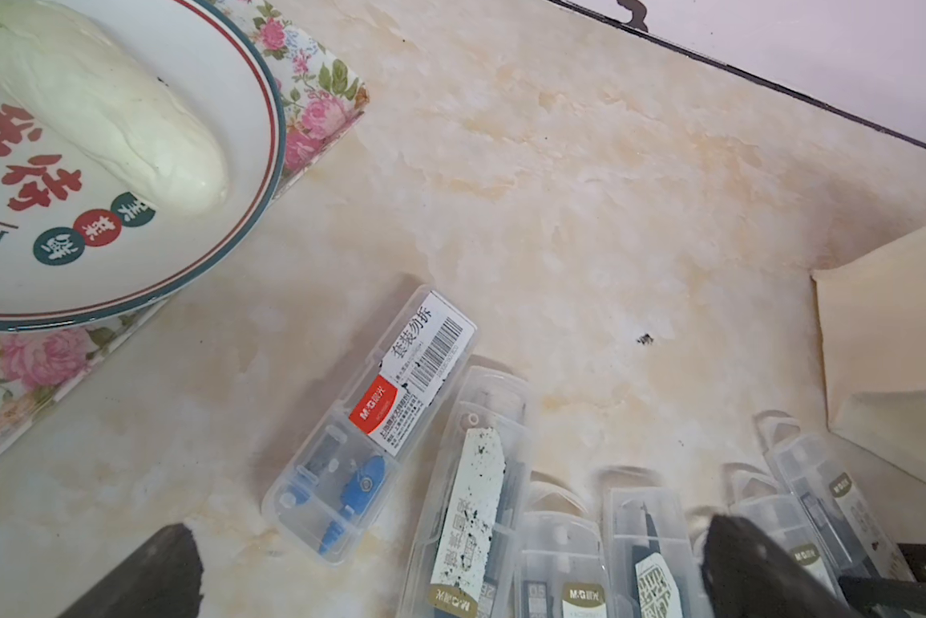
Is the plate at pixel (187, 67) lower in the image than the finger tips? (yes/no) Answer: no
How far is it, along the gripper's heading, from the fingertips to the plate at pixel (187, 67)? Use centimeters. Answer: 23.9 cm
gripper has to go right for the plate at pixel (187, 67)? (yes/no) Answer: no
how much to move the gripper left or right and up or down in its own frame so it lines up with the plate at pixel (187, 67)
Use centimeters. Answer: left by 13.9 cm / up by 4.1 cm
